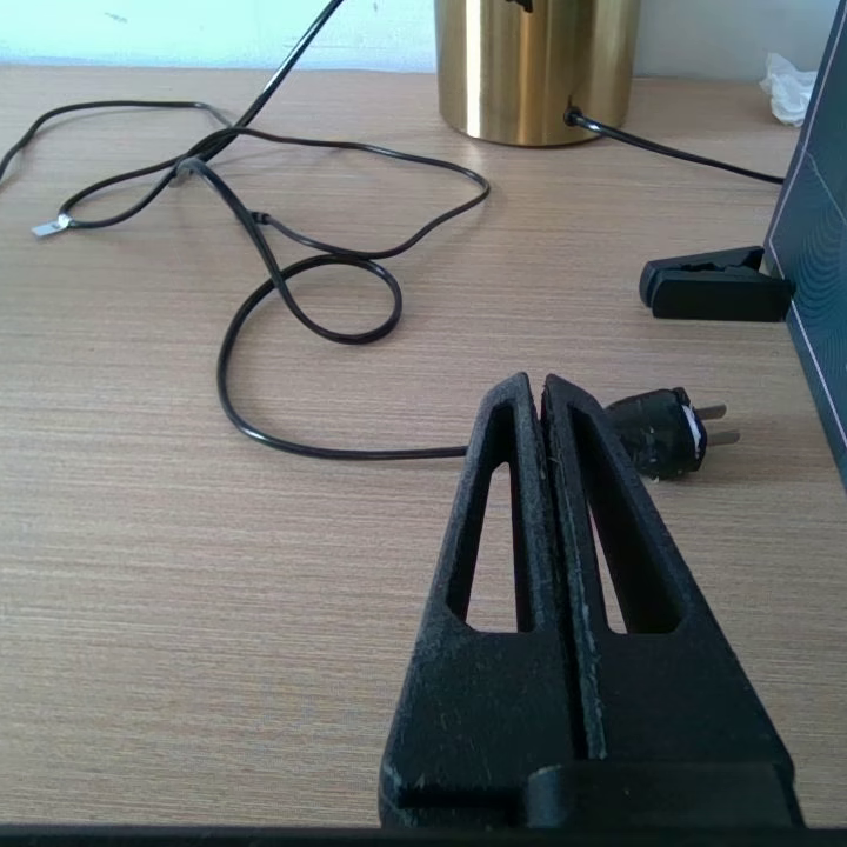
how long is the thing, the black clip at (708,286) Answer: In real life, the black clip at (708,286) is about 6.6 cm long.
